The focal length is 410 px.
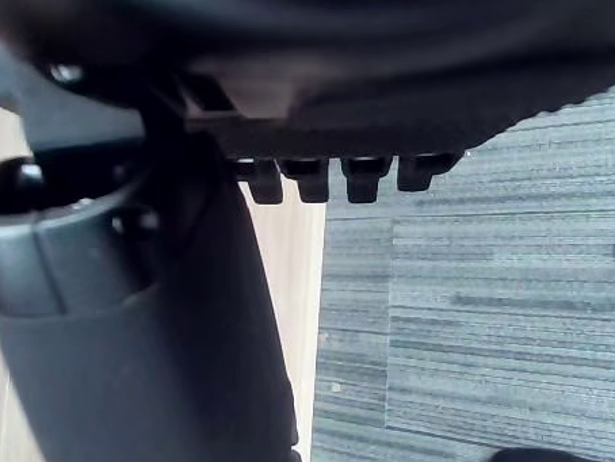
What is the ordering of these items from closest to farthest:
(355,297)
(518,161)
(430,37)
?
(430,37) → (518,161) → (355,297)

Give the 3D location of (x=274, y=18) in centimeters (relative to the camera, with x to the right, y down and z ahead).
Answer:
(-0.3, -2.2, 4.5)

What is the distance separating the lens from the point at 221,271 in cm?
6.4

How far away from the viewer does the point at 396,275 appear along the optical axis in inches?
24.82

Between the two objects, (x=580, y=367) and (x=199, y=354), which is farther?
(x=580, y=367)

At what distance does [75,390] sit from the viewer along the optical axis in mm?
54

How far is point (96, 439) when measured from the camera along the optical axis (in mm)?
56

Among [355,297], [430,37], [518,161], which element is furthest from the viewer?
[355,297]

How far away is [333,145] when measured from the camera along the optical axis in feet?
0.24

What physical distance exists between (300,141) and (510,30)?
0.04 m

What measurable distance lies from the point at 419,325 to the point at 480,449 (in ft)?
0.60

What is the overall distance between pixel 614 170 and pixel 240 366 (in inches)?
24.78

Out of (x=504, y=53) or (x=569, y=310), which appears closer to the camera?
(x=504, y=53)

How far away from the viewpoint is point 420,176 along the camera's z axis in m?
0.11

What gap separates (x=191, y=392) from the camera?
59 mm

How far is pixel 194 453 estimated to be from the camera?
60 mm

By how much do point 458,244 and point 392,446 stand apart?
12.49 inches

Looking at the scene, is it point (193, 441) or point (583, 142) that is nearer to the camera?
point (193, 441)

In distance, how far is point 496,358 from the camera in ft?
1.81

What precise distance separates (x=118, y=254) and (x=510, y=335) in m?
0.60

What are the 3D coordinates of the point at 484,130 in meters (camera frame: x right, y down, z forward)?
(0.029, -0.016, 0.067)

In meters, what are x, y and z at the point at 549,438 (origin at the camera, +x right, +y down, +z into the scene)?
(0.316, 0.271, 0.510)

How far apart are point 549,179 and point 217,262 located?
2.007ft
